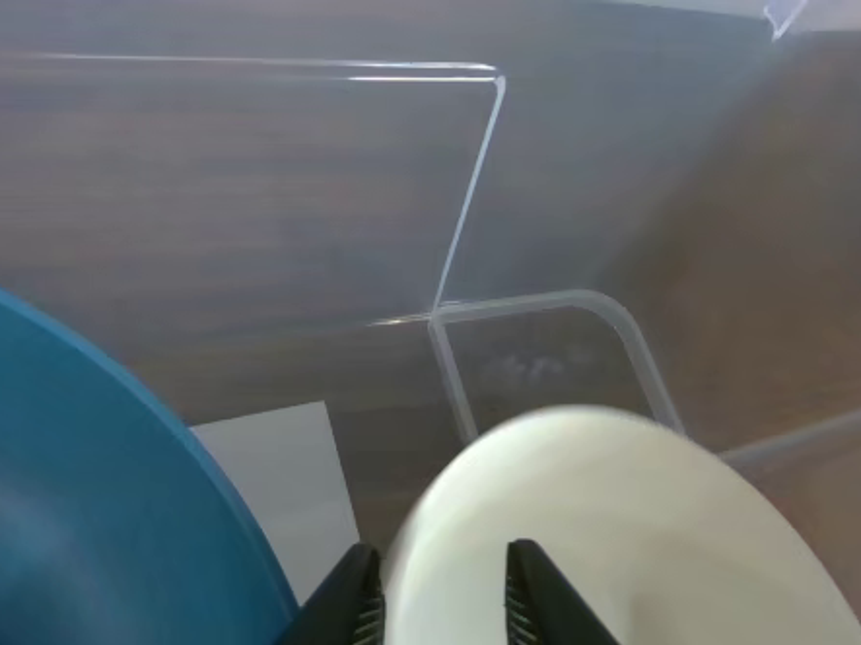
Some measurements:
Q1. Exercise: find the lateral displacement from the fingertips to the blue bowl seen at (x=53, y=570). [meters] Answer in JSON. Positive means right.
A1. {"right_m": -0.078}

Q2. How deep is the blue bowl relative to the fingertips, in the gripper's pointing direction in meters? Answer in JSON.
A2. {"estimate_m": 0.021}

